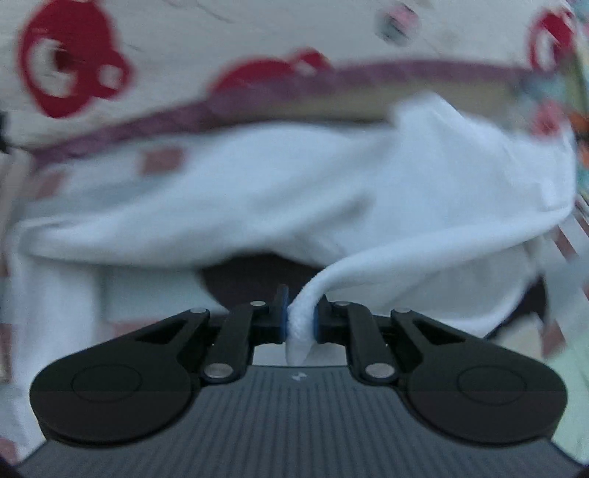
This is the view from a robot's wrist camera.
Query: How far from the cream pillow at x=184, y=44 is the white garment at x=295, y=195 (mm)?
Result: 300
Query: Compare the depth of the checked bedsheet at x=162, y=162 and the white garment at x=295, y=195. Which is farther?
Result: checked bedsheet
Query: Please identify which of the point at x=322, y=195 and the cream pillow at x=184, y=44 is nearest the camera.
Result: point at x=322, y=195
